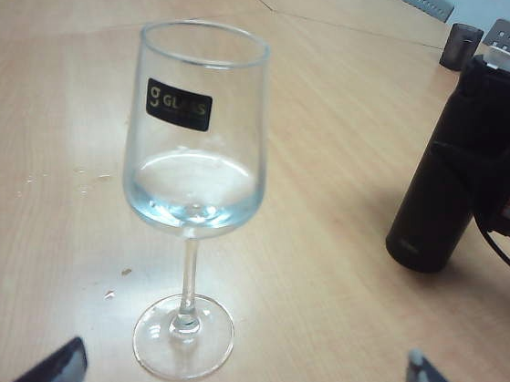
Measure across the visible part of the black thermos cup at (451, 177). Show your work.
Physical size ≈ 19.7 cm
Opposite edges: (405, 266), (507, 71)
Size in the image = √((507 − 405)² + (266 − 71)²) = 220 px
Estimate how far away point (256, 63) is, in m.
0.179
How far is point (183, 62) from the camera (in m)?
0.166
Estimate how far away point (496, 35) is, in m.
1.396
